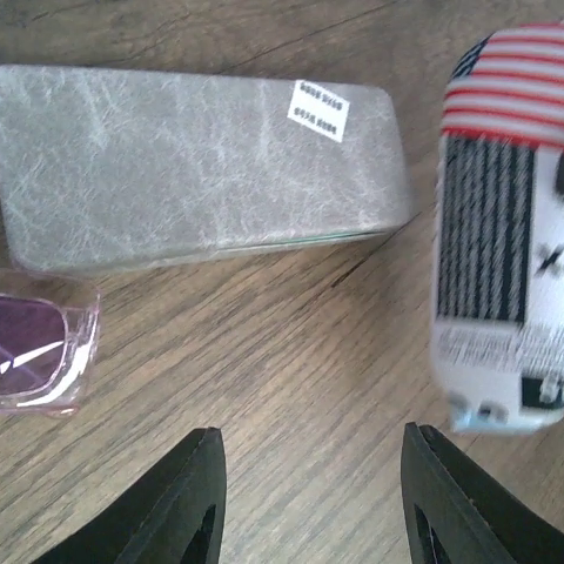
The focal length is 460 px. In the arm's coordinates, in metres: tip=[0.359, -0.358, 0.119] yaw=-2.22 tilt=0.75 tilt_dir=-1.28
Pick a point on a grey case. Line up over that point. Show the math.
Grey case: pixel (131, 169)
Spot straight below the gripper: (188, 406)
Offset right in the picture ≈ -0.031 m
Offset up in the picture ≈ 0.083 m
Picture right, in the arm's axes = (cos(yaw), sin(yaw)) = (cos(-2.22), sin(-2.22)) = (-0.605, -0.797)
Picture up, in the arm's axes = (-sin(yaw), cos(yaw)) = (0.797, -0.605)
Move = offset right · picture right + offset up · picture up = -0.031 · (-0.605, -0.797) + 0.083 · (0.797, -0.605) = (0.085, -0.026) m
Target = tip + move = (0.359, -0.358) + (0.085, -0.026) = (0.444, -0.384) m
Distance to move = √(0.085² + (-0.026)²) = 0.089 m
Already lined up (within 0.02 m)? 0.089 ≥ 0.02, so no
